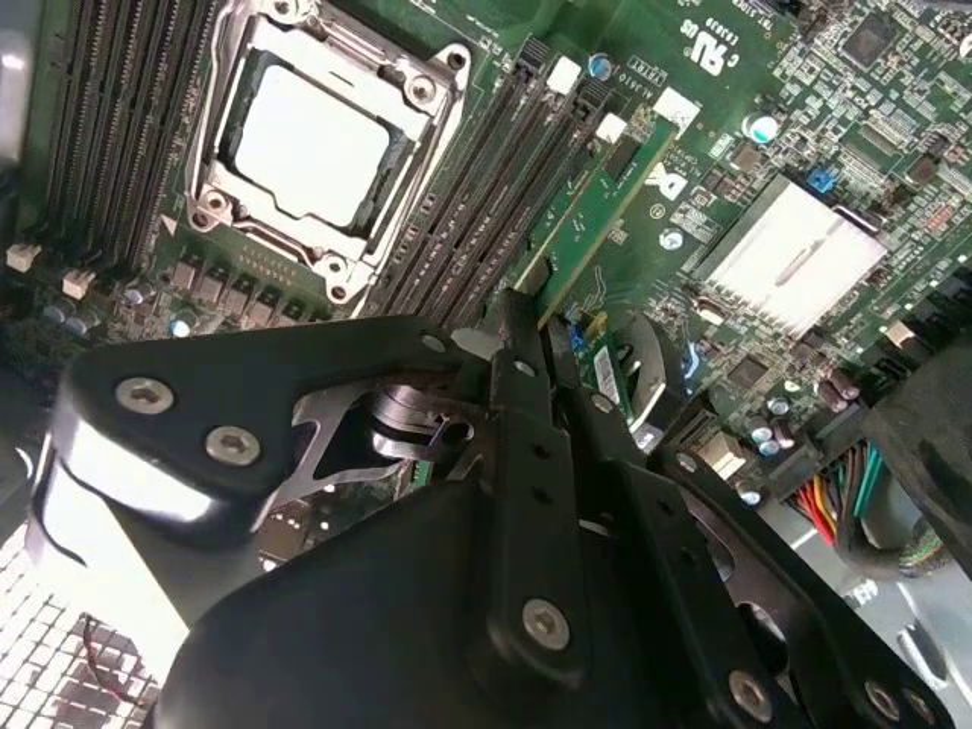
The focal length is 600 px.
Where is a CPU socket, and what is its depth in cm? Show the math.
Pixel: (325, 129)
Edge pixels: (201, 114), (426, 182)
Size in the image = √((426 - 201)² + (182 - 114)²) = 235 px
True size ≈ 7.7 cm
Distance from the camera = focal length · true size / size in the image = 600 · 7.7 / 235 = 19.7 cm
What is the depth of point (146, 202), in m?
0.217
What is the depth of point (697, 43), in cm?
17.8
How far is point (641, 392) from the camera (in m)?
0.174
